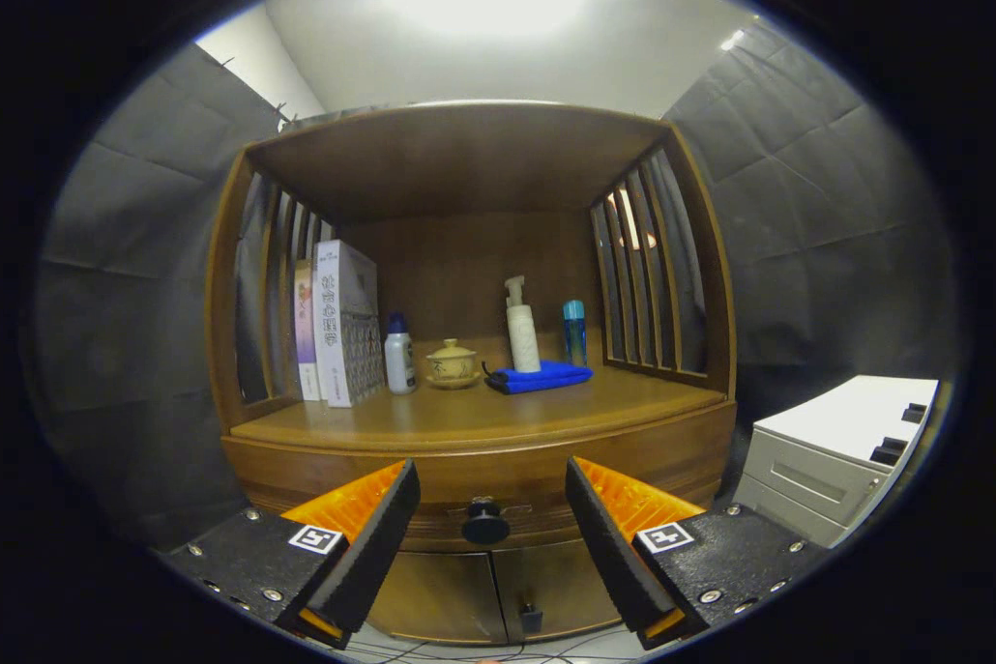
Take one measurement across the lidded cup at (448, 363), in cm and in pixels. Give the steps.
Real size ~ 7.8 cm
Endpoints: (428, 366), (479, 361)
Size in pixels = sqrt((479 - 428)**2 + (366 - 361)**2) = 51 px
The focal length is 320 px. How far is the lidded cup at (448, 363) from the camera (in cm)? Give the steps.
Distance = focal length * real size / size in pixels = 320 * 7.8 / 51 = 48.9 cm
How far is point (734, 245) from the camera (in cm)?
82.4
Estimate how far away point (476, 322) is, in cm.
59.5
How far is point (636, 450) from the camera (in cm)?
24.7
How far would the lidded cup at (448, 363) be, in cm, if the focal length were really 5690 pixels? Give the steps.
Distance = focal length * real size / size in pixels = 5690 * 7.8 / 51 = 870.2 cm
